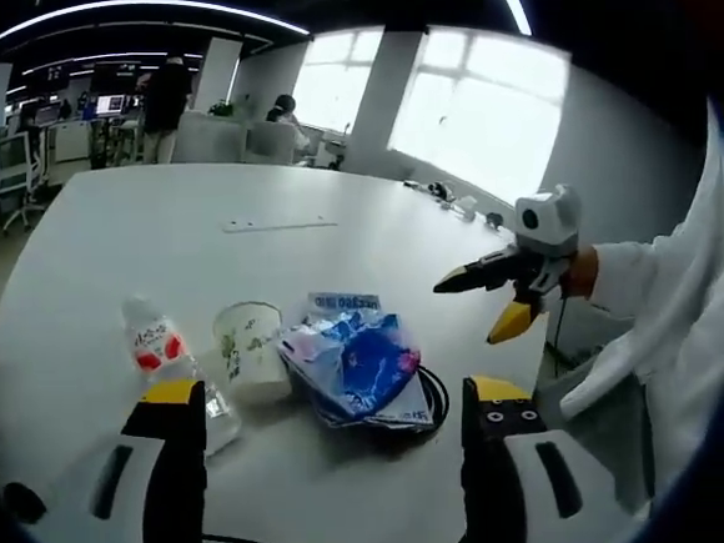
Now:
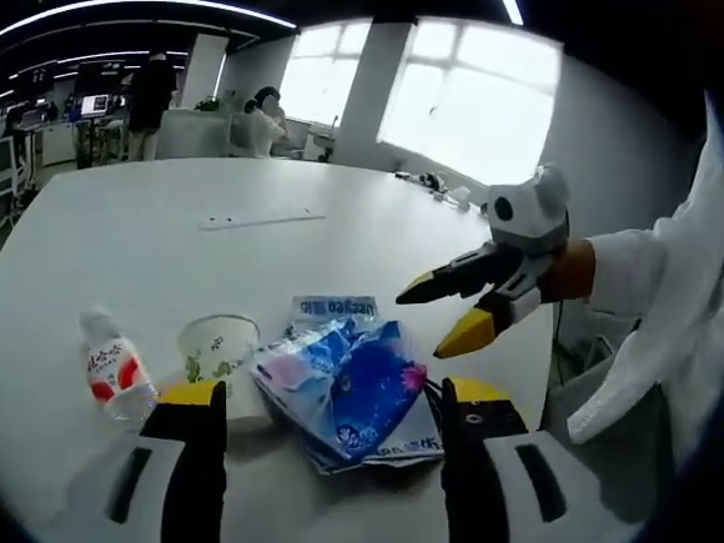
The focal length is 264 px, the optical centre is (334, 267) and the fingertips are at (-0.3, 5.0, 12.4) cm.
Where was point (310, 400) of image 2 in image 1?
[324, 368]
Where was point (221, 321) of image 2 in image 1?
[252, 307]
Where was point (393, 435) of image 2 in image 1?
[390, 405]
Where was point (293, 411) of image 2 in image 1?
[310, 377]
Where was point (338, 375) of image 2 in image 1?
[347, 350]
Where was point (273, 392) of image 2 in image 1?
[295, 362]
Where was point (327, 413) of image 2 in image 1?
[338, 377]
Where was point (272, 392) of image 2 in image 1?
[293, 362]
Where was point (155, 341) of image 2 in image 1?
[191, 323]
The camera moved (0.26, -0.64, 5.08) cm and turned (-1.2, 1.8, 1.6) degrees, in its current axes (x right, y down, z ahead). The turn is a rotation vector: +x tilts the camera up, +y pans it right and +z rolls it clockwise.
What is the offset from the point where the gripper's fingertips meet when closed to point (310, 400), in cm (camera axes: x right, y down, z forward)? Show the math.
Match in image 1: (324, 368)
Lens distortion: too large to triangulate
Depth by eye ≈ 14.5 cm
Right of the camera ≈ -1.4 cm
Down from the camera ≈ 8.0 cm
From the fingertips = (right, down, depth) - fingertips = (-1.4, 8.0, 14.5) - (-0.3, 5.0, 12.4) = (-1.1, 3.0, 2.1) cm
Between the fingers? no
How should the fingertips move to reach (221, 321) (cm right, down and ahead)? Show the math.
Match in image 1: (252, 307)
Lens distortion: too large to triangulate
Depth by eye ≈ 18.4 cm
Right of the camera ≈ -8.6 cm
Down from the camera ≈ 4.1 cm
From the fingertips = (right, down, depth) - fingertips = (-8.6, 4.1, 18.4) - (-0.3, 5.0, 12.4) = (-8.3, -0.9, 6.0) cm
Between the fingers? no
